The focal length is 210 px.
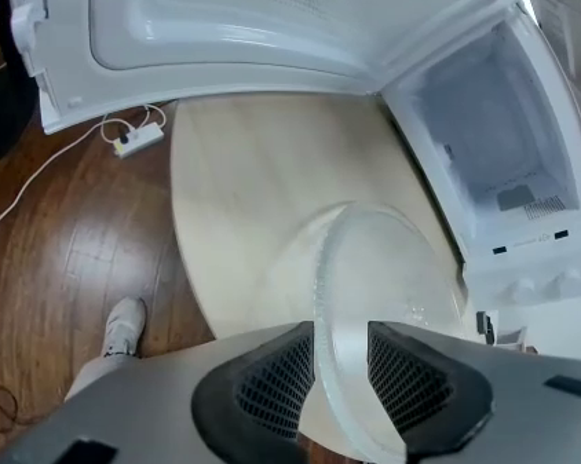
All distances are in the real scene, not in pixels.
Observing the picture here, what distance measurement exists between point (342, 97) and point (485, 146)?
0.384 meters

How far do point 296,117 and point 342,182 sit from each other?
0.077 meters

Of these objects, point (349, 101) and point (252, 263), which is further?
point (349, 101)

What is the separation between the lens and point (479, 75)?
0.263 m

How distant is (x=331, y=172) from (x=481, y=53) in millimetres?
444

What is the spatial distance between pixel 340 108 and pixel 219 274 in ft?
0.744

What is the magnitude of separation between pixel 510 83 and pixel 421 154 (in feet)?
1.046

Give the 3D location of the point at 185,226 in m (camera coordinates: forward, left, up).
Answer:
(0.120, 0.061, 0.003)

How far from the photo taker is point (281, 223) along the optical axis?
152 millimetres

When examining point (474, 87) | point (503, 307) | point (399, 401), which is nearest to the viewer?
point (399, 401)

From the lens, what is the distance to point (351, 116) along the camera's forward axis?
236mm

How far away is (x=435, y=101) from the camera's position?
35.2 centimetres

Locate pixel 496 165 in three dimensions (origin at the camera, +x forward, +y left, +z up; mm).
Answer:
(320, -468, 155)

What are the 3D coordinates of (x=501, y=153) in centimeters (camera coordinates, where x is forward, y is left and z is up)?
(30.2, -47.1, 18.3)

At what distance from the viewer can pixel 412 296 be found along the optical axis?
0.186 m

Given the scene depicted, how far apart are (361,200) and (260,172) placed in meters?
0.108

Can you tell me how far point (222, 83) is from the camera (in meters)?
0.127

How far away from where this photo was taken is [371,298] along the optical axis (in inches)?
6.73

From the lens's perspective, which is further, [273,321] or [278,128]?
[278,128]

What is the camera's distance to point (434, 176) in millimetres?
270

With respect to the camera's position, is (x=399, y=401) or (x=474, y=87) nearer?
(x=399, y=401)

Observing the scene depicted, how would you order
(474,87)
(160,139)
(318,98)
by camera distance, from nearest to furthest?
1. (160,139)
2. (318,98)
3. (474,87)

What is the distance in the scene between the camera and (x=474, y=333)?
30.4 centimetres
